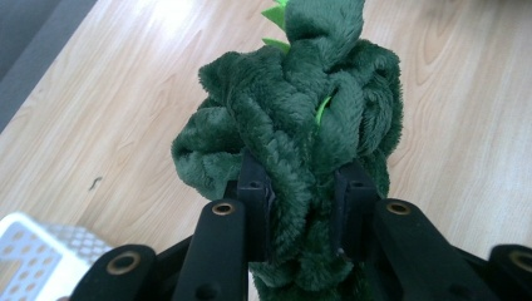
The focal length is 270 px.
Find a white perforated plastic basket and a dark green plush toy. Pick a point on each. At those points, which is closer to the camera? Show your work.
White perforated plastic basket: at (54, 265), depth ≈ 28.8 cm
Dark green plush toy: at (301, 103), depth ≈ 7.6 cm
Depths: 7.6 < 28.8
Answer: dark green plush toy
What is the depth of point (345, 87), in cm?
8.2
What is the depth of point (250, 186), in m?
0.08
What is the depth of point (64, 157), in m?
0.34
